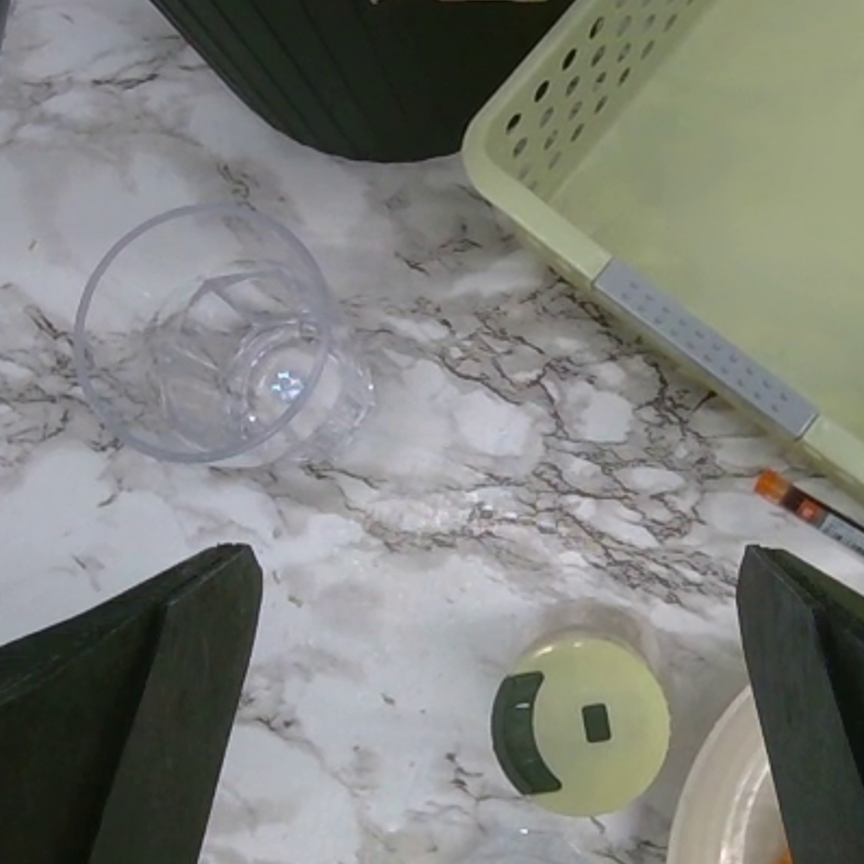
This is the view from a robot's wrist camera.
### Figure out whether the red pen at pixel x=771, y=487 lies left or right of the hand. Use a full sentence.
The red pen at pixel x=771, y=487 is positioned to the gripper's right.

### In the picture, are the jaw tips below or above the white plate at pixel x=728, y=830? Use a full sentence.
In the picture, the jaw tips are above the white plate at pixel x=728, y=830.

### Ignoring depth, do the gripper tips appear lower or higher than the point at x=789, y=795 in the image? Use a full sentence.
In the image, the gripper tips appear higher than the point at x=789, y=795.

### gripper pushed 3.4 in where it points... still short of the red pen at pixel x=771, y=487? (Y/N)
Y.

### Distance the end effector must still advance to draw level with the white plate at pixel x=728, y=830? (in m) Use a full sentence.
Only counting the approach direction, the white plate at pixel x=728, y=830 is forward of the fingertip plane by 0.013 m.

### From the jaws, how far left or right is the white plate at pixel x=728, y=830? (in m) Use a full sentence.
The side offset from the fingertips to the white plate at pixel x=728, y=830 works out to 0.077 m to the right.

